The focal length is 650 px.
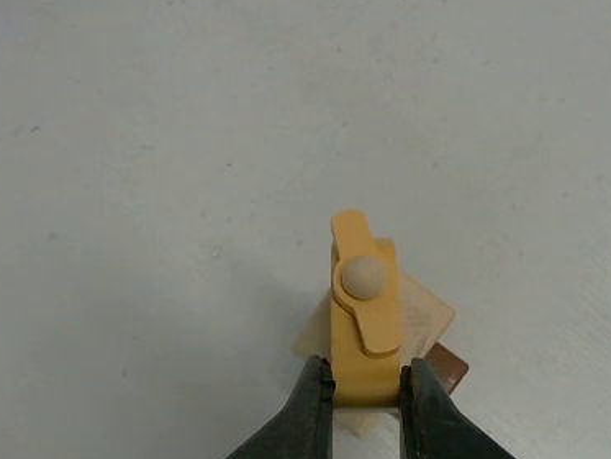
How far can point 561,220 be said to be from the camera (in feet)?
0.946

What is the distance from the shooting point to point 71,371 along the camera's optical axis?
11.17 inches

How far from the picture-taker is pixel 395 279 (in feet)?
0.459

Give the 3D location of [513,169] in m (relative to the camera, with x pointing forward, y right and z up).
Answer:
(0.300, 0.099, 0.028)

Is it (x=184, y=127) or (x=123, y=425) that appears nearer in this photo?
(x=123, y=425)

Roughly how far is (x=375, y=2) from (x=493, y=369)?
0.654 ft

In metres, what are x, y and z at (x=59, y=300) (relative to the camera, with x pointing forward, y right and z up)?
(0.297, -0.108, -0.032)

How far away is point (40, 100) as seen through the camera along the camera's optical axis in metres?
0.338

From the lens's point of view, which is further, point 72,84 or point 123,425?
point 72,84

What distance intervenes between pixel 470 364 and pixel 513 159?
0.333ft

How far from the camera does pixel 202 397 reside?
274 millimetres

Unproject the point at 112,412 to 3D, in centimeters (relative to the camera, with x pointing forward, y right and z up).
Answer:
(27.5, -8.1, -7.7)

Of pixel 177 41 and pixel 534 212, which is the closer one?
pixel 534 212

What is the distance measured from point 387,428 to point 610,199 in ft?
0.488

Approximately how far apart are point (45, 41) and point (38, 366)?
16.9cm

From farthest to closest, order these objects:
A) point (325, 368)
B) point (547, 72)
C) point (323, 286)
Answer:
point (547, 72)
point (323, 286)
point (325, 368)

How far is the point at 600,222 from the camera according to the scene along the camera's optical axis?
0.286m

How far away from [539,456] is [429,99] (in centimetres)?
17.5

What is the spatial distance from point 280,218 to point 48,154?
0.118 metres

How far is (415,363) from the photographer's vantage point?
0.140 m

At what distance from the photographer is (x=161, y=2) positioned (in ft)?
1.164

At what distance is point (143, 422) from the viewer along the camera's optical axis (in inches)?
10.72

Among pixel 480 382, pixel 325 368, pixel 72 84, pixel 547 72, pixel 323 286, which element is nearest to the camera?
pixel 325 368
